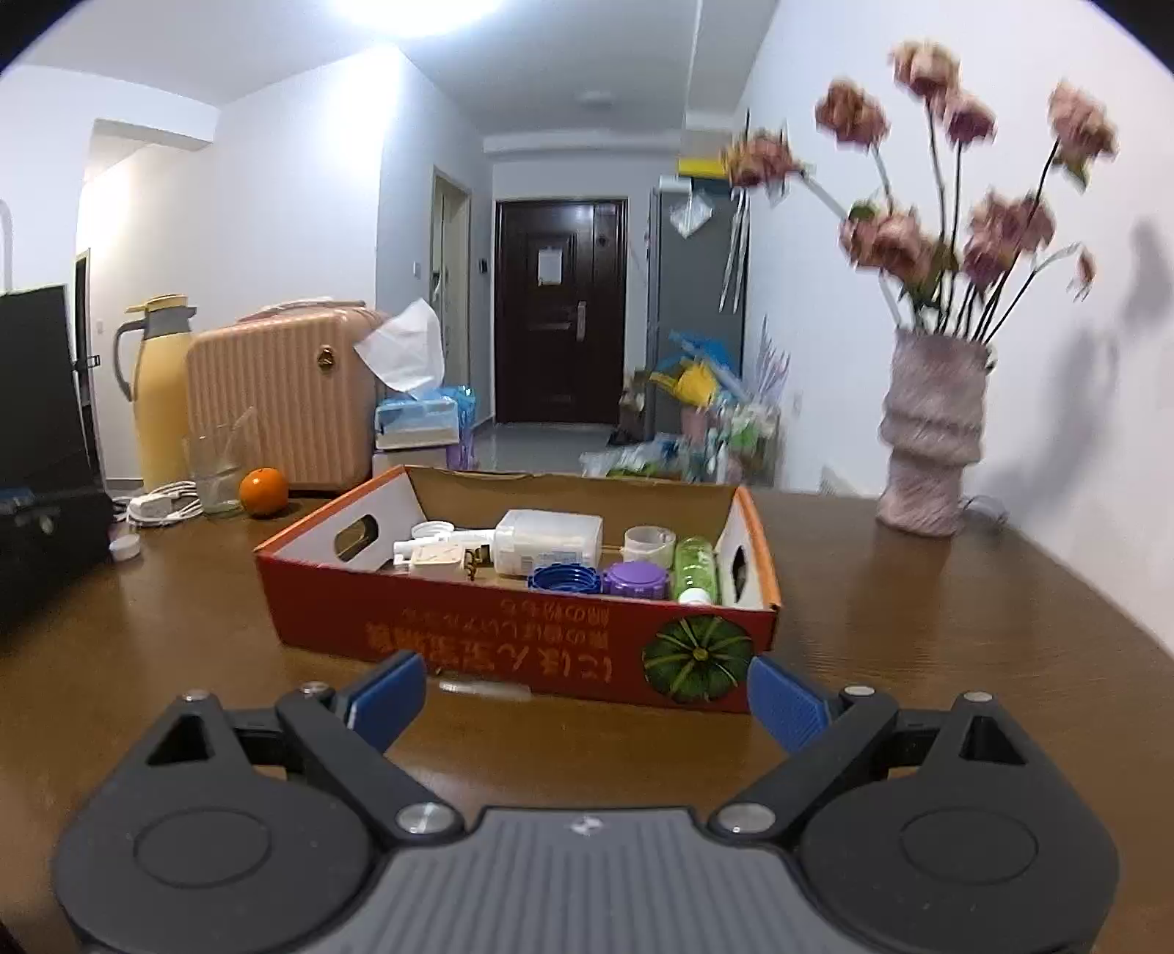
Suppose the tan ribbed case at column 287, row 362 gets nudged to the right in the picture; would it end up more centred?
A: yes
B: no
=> A
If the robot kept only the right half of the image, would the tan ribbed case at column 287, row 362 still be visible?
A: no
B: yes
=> A
